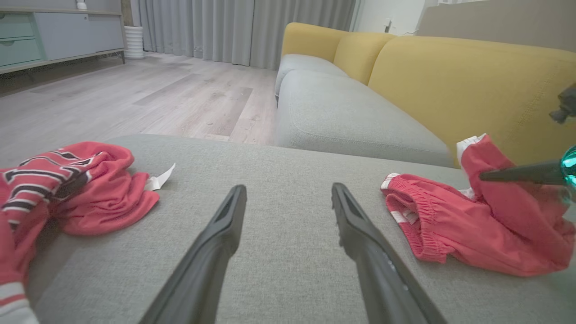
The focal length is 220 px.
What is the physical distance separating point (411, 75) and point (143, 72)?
2.454 meters

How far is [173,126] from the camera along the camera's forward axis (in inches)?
50.76

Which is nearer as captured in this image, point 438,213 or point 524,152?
point 438,213

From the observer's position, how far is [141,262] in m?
0.200

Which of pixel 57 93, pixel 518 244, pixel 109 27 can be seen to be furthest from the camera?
pixel 109 27

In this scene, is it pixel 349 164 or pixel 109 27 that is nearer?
pixel 349 164

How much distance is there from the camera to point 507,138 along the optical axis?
0.603m

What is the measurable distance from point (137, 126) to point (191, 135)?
12.26 inches

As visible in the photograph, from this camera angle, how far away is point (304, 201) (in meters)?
0.298

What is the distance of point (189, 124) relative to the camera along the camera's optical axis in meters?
1.335

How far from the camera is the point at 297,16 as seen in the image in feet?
10.482

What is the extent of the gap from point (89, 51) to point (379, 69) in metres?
2.497

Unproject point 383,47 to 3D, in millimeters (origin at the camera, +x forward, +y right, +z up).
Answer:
(1455, 643, 841)

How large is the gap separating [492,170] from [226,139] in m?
1.165

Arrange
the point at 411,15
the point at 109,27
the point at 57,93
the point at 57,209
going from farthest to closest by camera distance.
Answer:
the point at 109,27 > the point at 411,15 > the point at 57,93 > the point at 57,209

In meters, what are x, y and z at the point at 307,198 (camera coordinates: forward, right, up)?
(0.304, 0.027, -0.037)

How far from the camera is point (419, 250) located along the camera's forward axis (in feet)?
0.775

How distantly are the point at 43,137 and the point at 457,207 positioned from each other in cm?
156.9

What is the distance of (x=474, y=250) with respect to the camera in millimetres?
225

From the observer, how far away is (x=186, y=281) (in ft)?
0.198

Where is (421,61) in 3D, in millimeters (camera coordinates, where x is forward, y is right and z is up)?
(1015, 629, 520)

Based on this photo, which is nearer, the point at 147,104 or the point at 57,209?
the point at 57,209
